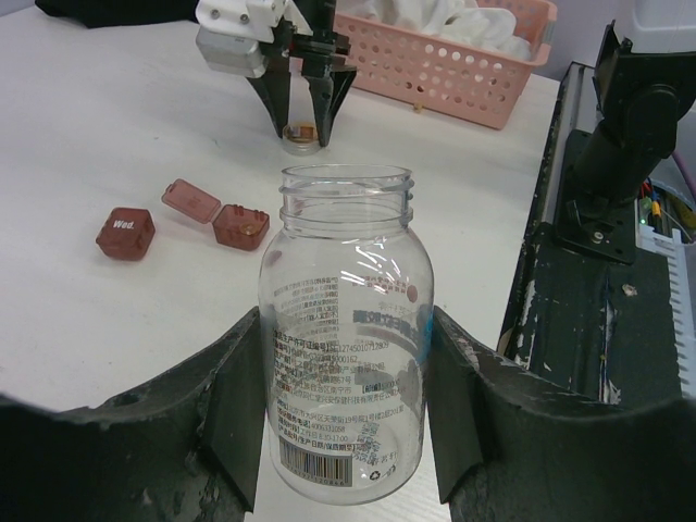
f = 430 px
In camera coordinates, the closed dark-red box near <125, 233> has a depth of 30.6 cm.
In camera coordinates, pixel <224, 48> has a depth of 26.6 cm.
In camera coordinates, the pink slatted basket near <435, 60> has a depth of 45.3 cm.
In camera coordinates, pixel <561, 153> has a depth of 46.4 cm.
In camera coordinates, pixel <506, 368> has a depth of 9.1 cm.
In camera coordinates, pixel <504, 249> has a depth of 36.6 cm.
